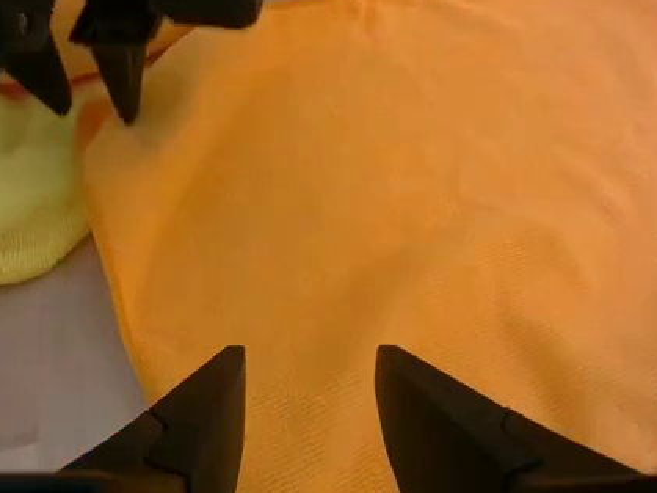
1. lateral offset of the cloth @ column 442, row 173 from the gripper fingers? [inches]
Estimate: 2.9 in to the right.
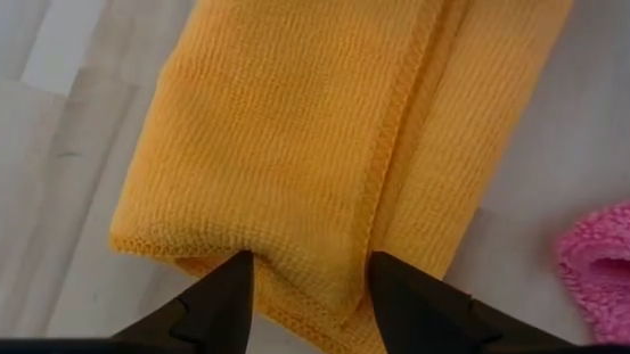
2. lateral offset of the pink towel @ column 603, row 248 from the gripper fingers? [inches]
Estimate: 3.1 in to the right.
